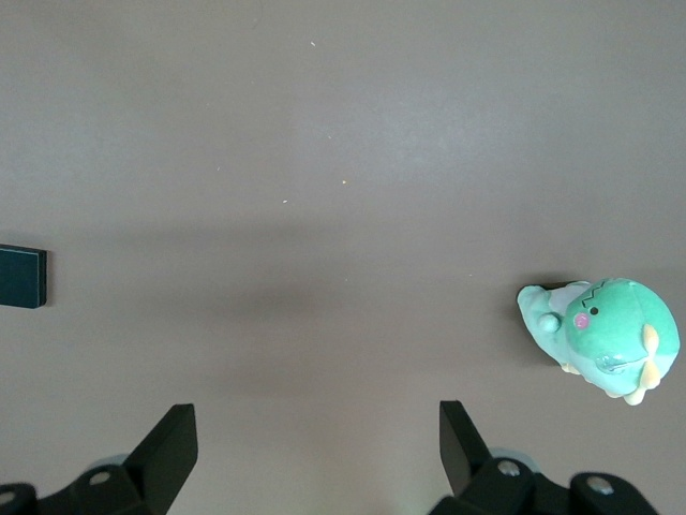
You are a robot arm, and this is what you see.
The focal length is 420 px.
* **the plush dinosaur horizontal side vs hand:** Right
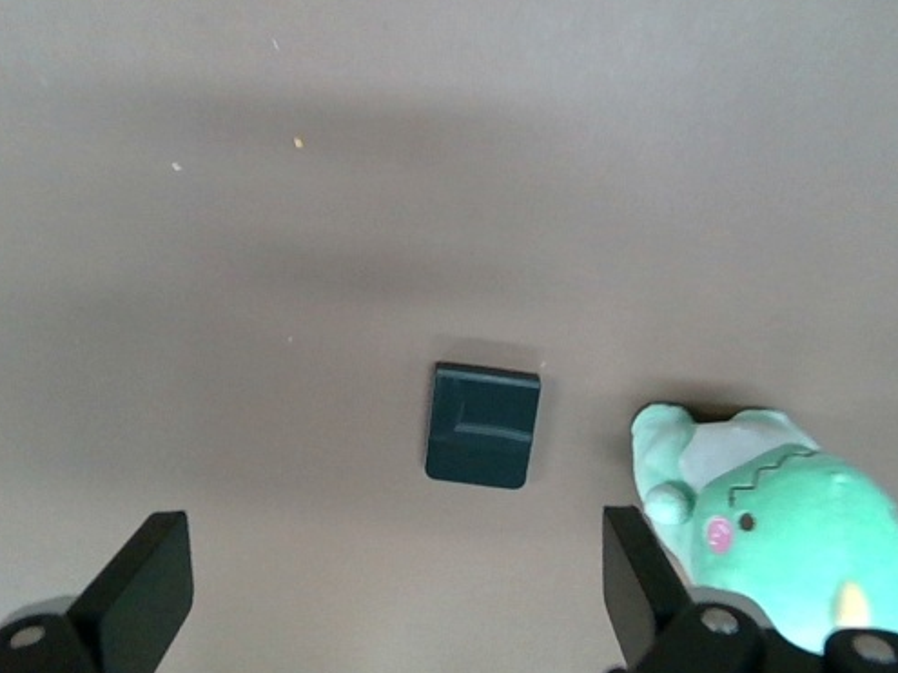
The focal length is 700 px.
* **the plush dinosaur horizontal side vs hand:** Right
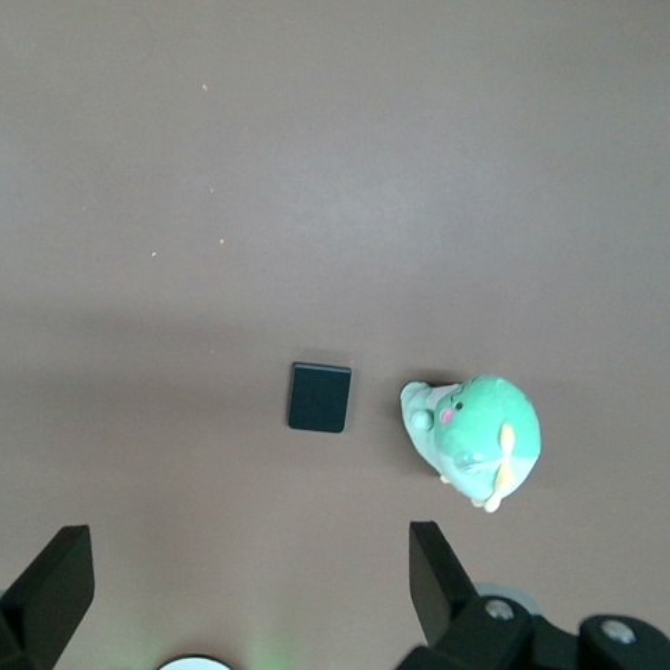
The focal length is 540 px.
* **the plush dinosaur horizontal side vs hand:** Right
